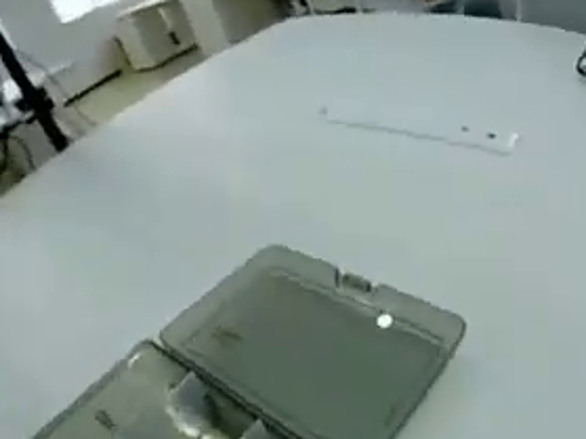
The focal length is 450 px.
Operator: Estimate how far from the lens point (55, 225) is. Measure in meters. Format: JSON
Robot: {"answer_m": 0.532}
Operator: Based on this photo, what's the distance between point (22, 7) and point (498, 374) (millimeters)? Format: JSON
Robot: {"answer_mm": 5243}
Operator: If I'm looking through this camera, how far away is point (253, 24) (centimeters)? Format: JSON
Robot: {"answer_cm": 385.1}
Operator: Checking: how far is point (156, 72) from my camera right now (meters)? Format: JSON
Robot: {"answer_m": 4.369}
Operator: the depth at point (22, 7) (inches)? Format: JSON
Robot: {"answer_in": 150.4}
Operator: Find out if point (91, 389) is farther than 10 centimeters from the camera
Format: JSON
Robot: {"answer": true}
